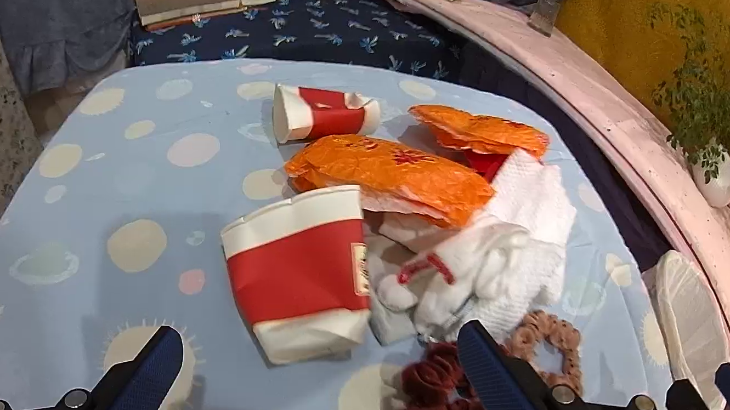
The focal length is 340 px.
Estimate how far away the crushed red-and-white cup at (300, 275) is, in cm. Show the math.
Physical span ≈ 8.8 cm
Edge pixels: (287, 199), (315, 357)
Span in pixels = sqrt((315 - 287)^2 + (357 - 199)^2) = 160 px
Depth = focal length * physical span / span in pixels = 340 * 8.8 / 160 = 18.7 cm
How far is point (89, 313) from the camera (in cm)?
18.1
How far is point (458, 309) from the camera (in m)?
0.187
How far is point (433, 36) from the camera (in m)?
0.660
